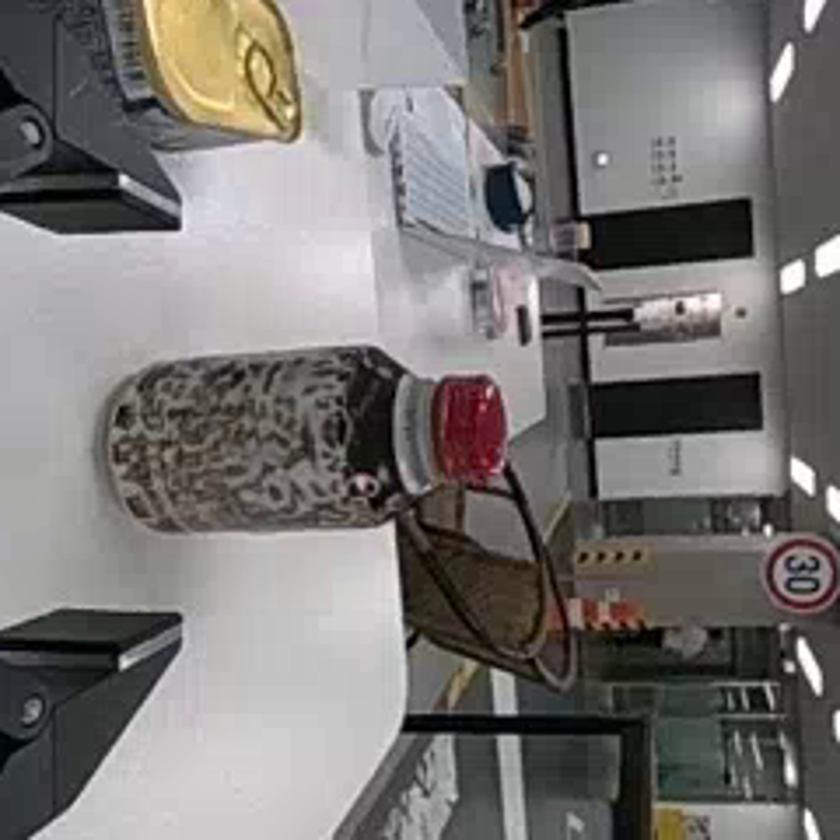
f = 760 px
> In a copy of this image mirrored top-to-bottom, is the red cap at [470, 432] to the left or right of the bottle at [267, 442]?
right
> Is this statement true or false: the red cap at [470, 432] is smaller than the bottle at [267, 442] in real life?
true
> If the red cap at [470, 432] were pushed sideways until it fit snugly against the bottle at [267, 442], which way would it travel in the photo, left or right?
left
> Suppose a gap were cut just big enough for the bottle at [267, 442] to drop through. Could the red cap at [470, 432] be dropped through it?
yes
